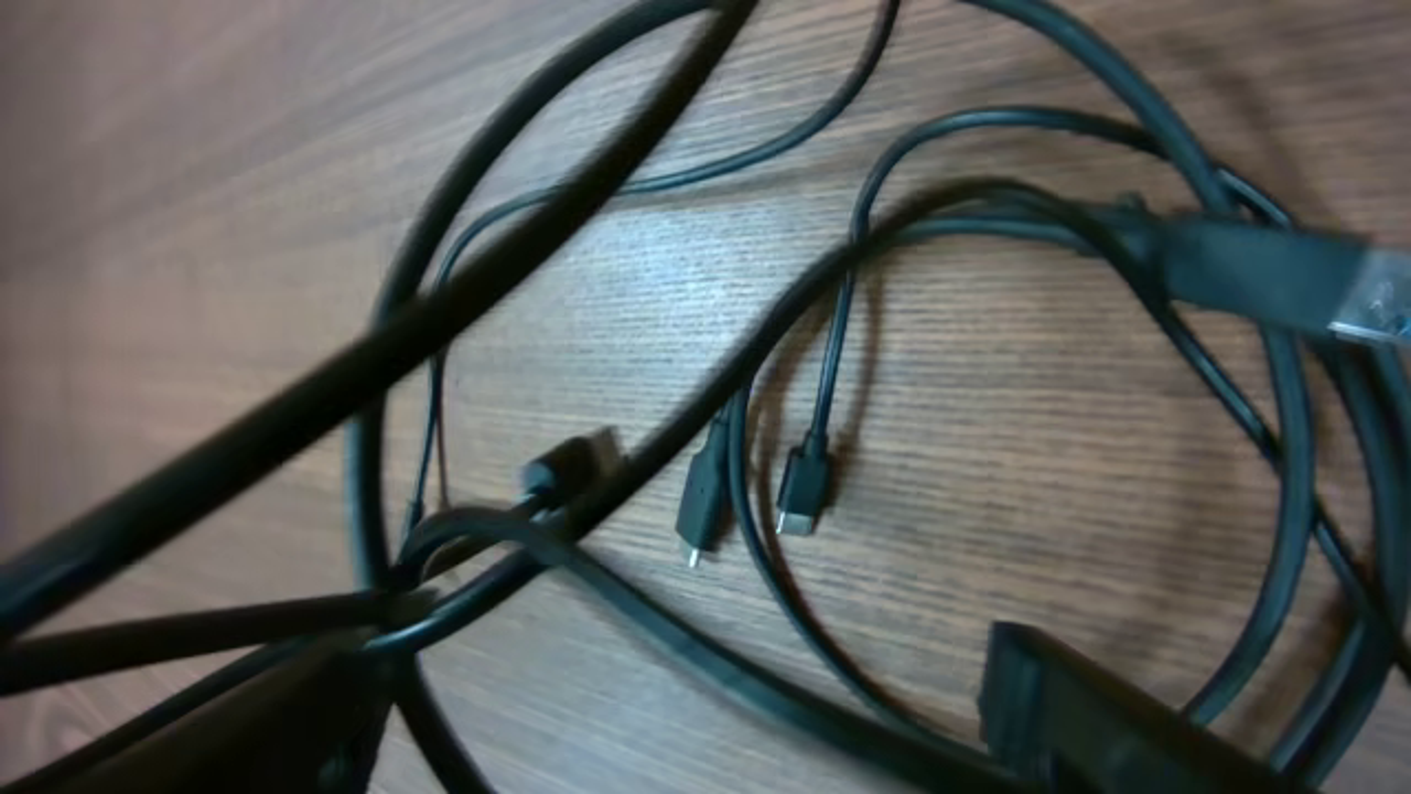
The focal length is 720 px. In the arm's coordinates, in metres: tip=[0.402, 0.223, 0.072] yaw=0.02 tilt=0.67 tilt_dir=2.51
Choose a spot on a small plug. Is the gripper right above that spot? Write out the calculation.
Small plug: at (801, 503)
Going straight down, the gripper lands at: (891, 537)
Gap right in the picture ≈ -0.020 m
Gap up in the picture ≈ 0.006 m
Picture right, in the arm's axes = (cos(yaw), sin(yaw)) = (cos(0.02), sin(0.02)) = (1.000, 0.020)
Picture up, in the arm's axes = (-sin(yaw), cos(yaw)) = (-0.020, 1.000)
Move = gap right × picture right + gap up × picture up = -0.020 × (1.000, 0.020) + 0.006 × (-0.020, 1.000) = (-0.020, 0.006) m
Goal = tip + move = (0.402, 0.223) + (-0.020, 0.006) = (0.382, 0.229) m
Distance to move = √((-0.020)² + 0.006²) = 0.021 m
Lined up (within 0.02 m)? 0.021 ≥ 0.02, so no
